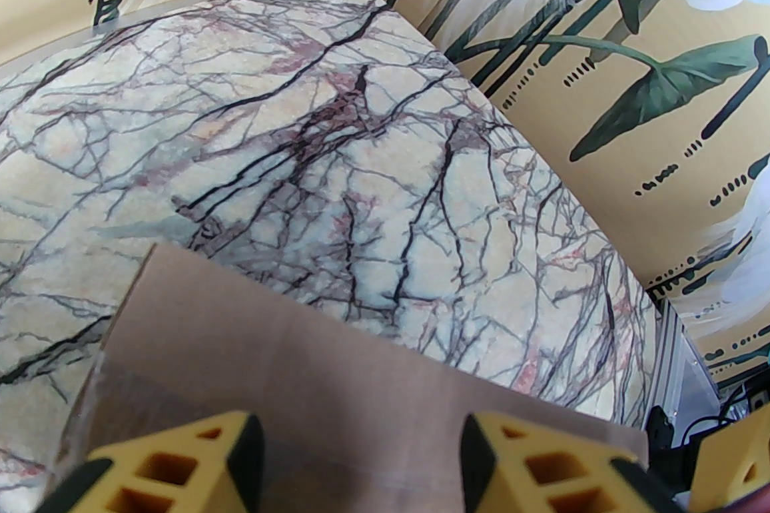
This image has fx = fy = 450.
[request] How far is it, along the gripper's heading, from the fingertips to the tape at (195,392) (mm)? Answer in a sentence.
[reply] The along-axis distance from the fingertips to the tape at (195,392) works out to 7 millimeters.
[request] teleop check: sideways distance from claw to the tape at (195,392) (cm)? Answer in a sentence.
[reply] Compared with the fingertips, the tape at (195,392) sits off to the side by 3.5 centimeters left.
